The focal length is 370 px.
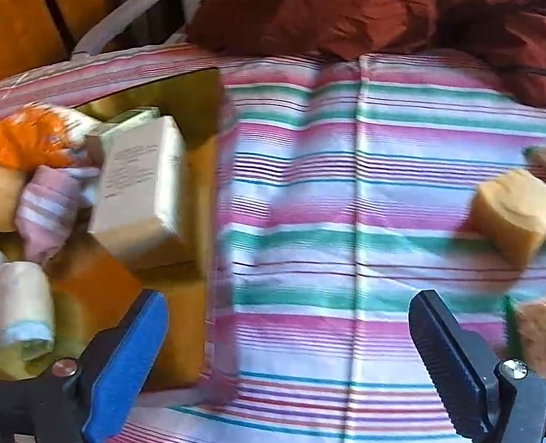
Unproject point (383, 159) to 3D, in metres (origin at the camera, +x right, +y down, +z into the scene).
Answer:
(0.087, -0.048, 0.276)

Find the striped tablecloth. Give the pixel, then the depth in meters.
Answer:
[349, 193], 0.260 meters

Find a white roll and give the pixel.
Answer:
[23, 306]

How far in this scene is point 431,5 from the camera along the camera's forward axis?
1.043 feet

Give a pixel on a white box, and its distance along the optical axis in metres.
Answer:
(141, 188), 0.214 metres

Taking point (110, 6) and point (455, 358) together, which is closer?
point (455, 358)

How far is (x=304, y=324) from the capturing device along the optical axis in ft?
0.681

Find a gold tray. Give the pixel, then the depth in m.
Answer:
[195, 99], 0.328 m

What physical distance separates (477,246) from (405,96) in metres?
0.173

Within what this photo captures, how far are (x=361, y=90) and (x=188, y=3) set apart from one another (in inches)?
33.17

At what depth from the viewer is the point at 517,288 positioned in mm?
196

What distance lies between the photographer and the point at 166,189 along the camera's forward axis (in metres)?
0.212

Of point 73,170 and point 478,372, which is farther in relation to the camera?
point 73,170

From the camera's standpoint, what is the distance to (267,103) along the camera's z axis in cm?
34.3

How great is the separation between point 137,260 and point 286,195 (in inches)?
4.65

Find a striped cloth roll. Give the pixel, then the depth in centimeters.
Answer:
[47,211], 25.7 centimeters

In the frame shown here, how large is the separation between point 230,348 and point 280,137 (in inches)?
7.54

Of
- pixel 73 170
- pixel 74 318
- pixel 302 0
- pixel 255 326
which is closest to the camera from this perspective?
pixel 255 326

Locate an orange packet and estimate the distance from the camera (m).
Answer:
[35, 134], 0.274 m

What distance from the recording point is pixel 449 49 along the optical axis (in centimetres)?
36.4

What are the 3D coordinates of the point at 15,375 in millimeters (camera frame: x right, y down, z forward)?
(-198, 122, 210)

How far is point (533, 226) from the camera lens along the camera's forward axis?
18.2 centimetres

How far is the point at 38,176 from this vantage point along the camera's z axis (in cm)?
26.0
